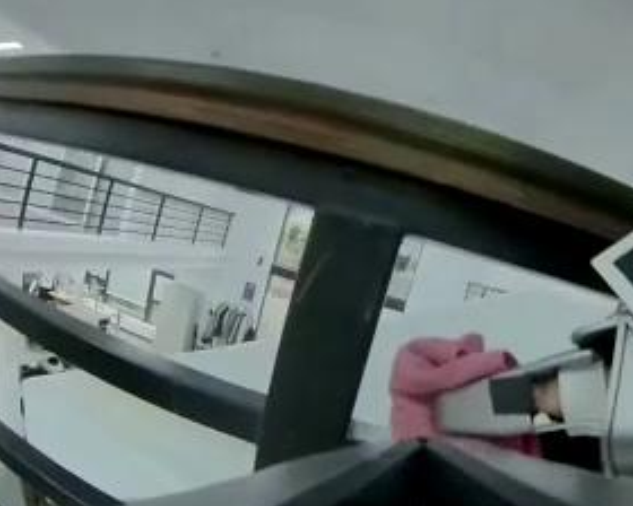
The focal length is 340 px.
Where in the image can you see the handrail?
(270,127)

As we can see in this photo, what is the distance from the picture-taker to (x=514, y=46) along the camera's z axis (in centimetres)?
279.4

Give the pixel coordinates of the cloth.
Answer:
[448,382]

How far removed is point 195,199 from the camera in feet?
22.13

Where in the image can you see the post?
(322, 335)

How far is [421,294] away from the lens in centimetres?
688.4

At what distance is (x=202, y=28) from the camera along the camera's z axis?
13.777ft

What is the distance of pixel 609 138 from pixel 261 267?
267.11 inches

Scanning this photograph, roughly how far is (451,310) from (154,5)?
4.64 m

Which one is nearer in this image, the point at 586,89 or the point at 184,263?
the point at 586,89

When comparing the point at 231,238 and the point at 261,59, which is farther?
the point at 231,238

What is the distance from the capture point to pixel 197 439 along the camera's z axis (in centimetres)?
181.8

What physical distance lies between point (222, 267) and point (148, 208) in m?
2.51

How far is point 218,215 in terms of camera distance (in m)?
7.51

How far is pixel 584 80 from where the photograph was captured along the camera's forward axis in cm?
264.3

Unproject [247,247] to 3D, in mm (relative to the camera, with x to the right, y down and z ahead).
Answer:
(-1518, -128, 7819)

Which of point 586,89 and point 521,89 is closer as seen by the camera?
point 586,89

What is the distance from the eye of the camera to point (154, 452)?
1865 millimetres

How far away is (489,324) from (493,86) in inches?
132.56

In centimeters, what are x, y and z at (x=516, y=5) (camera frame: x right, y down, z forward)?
(158.6, -226.0, 233.6)
